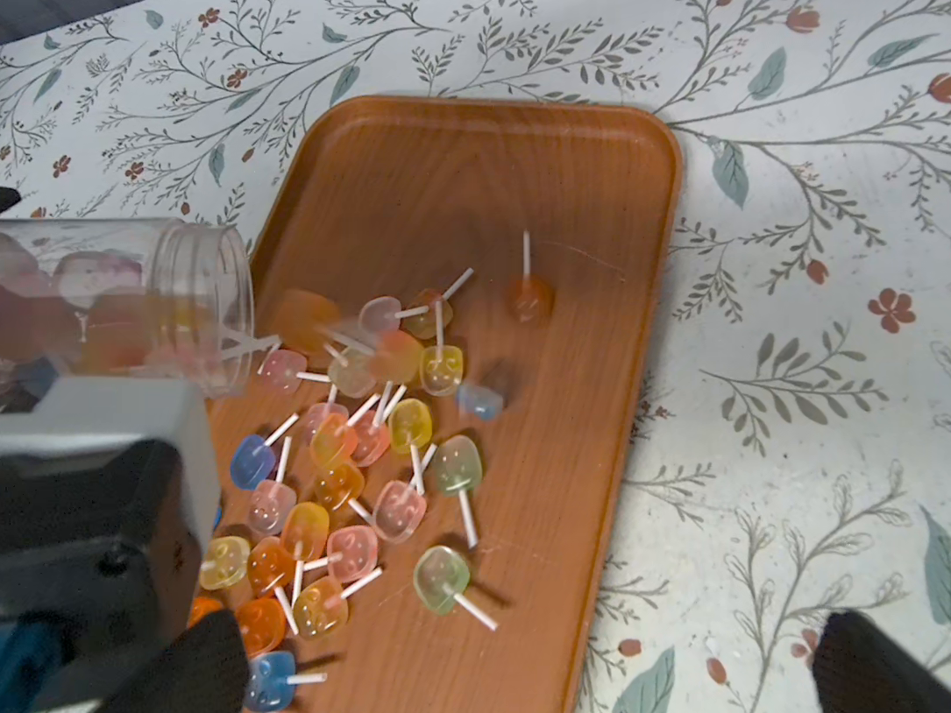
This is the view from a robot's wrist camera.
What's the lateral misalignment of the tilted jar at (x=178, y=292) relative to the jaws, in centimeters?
Left 10.2 centimeters.
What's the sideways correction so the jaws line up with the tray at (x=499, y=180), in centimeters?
Left 2.4 centimeters.
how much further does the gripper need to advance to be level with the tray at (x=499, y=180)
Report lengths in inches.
Approximately 9.6 inches.
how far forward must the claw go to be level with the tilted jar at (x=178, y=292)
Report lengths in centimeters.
Approximately 8.6 centimeters.
